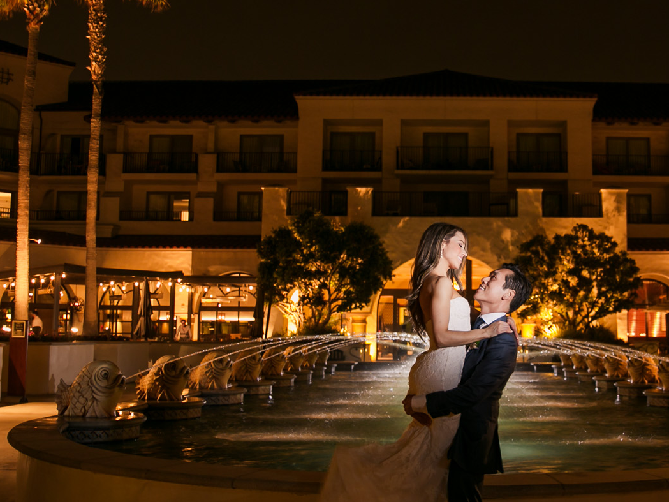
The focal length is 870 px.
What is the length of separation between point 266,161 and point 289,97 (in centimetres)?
454

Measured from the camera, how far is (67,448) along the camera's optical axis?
7.06 metres

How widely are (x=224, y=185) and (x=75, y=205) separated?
26.0 feet

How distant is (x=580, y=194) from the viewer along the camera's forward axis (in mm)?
40738

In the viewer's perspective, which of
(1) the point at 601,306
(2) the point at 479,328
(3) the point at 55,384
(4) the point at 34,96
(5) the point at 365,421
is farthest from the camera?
(4) the point at 34,96

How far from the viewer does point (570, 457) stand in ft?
28.1

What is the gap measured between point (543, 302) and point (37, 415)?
65.2 ft

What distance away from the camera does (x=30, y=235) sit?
4222 centimetres

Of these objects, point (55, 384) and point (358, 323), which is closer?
point (55, 384)

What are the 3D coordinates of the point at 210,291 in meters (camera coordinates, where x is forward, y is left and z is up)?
(41.90, 5.72, -1.89)

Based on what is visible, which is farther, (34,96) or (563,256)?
(34,96)

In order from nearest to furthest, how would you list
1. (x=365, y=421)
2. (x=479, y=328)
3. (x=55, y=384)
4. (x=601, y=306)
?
(x=479, y=328) → (x=365, y=421) → (x=55, y=384) → (x=601, y=306)

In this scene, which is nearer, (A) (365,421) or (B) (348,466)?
(B) (348,466)

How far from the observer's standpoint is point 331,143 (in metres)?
44.0

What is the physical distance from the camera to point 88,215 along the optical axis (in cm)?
2908

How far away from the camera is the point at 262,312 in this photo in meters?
36.4

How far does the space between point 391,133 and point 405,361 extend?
15115mm

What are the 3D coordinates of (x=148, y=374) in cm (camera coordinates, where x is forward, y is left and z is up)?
(1281, 261, -176)

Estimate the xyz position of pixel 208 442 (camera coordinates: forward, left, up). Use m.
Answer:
(9.90, 1.37, -2.13)

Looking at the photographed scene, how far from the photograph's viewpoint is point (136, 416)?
1005 centimetres

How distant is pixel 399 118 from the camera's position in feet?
137

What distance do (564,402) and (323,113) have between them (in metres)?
29.9

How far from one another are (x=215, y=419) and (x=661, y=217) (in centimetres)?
3752
